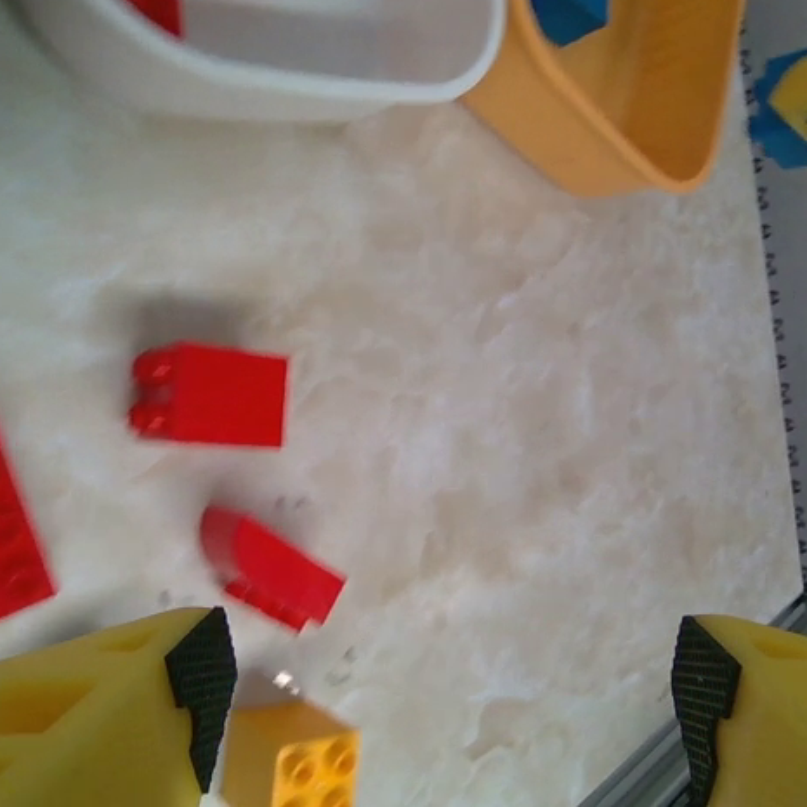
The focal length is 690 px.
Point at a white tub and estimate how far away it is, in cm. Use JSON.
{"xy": [276, 47], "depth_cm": 26.1}
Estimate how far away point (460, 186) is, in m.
0.33
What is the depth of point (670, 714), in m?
0.43
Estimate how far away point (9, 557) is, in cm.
18.8
